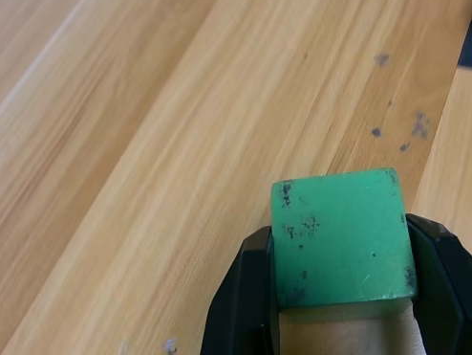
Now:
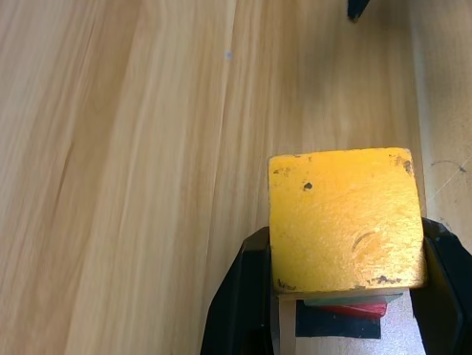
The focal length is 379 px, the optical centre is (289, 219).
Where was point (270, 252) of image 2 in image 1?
on the gripper
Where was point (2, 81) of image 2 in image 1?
out of view
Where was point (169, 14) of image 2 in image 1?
out of view
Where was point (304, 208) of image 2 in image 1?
moved
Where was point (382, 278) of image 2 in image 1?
moved
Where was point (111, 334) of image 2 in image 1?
[256, 38]
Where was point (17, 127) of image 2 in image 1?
out of view
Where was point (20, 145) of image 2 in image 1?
out of view
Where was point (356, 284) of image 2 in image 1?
moved
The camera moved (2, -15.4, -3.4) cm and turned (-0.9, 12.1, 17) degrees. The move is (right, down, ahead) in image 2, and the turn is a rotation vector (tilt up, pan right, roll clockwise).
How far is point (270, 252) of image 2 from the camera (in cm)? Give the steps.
In image 1: it moves with the camera, so can't triangulate
Depth by eye ≈ 10.5 cm
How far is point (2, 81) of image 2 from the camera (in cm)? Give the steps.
In image 1: out of view, so can't triangulate
Depth by eye ≈ 28.3 cm
